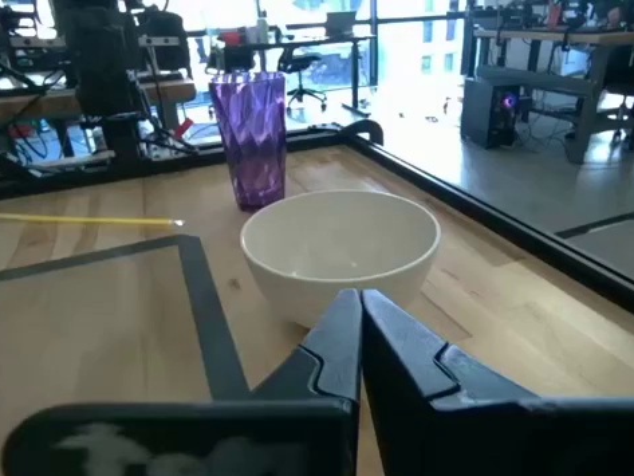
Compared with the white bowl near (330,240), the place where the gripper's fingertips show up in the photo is lower.
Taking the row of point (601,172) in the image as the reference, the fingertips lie below it.
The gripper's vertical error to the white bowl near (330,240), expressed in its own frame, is 8 centimetres down.
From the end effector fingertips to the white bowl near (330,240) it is 28 centimetres.
